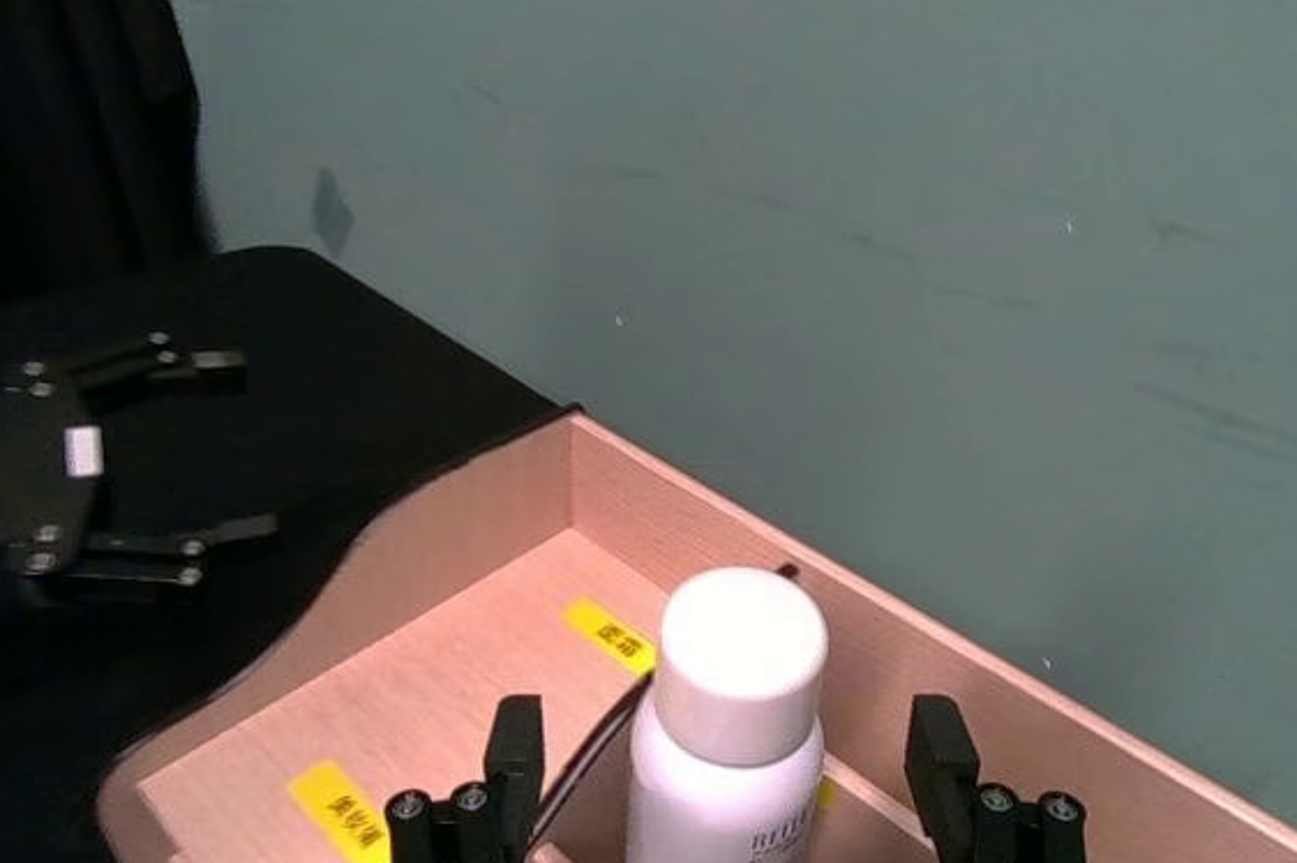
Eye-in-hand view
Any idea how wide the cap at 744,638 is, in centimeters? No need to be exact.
3
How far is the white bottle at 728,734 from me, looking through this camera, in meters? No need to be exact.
0.18
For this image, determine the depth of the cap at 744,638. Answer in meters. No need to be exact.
0.18
